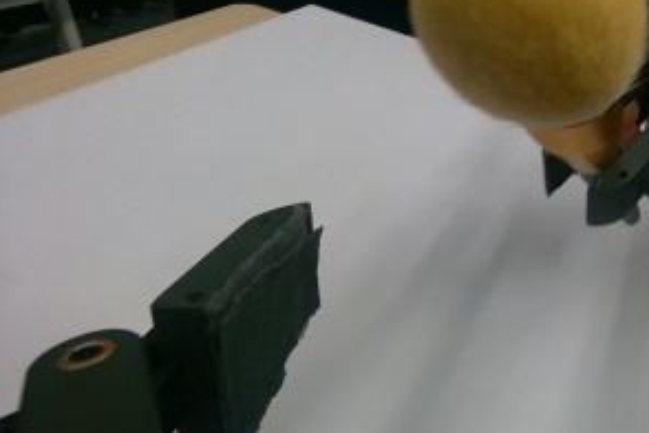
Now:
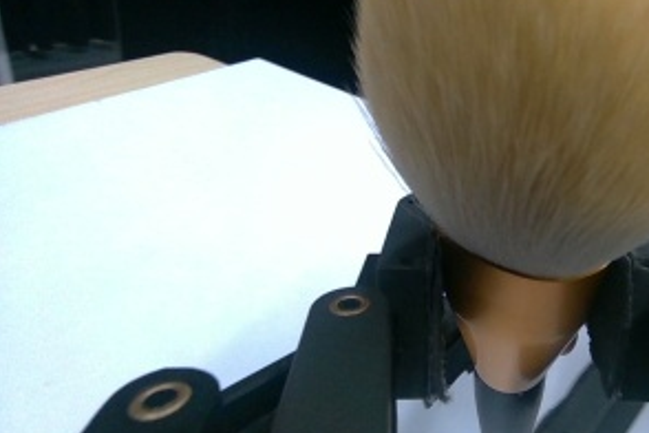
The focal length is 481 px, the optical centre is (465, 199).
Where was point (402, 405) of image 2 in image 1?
[477, 310]
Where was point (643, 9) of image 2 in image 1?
moved
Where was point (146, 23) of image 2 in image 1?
out of view
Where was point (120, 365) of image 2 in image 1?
hidden
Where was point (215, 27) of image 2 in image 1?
out of view
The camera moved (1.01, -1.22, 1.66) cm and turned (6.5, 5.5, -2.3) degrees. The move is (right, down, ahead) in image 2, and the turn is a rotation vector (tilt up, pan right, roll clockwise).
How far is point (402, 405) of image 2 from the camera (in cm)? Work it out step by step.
Same point in image 1: (477, 310)
Lens distortion: small
Without the rotation = (477, 310) rotated by (-6.5, -5.5, 2.3) degrees = (425, 369)
Shift in y = 369 - 405 = -36 px
Pixels from centre = 369 - 199 = 170 px
Depth = (focal length * move down - pixels from centre * move ahead) / shift = (481 * (-1.22) - 170 * 1.66) / (-36) = (-586.82 - 282.2) / (-36) = -869.02 / (-36) = 24.1 cm
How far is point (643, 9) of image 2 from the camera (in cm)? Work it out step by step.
Same point in image 1: it moved, so can't triangulate
Depth ~ 5.0 cm
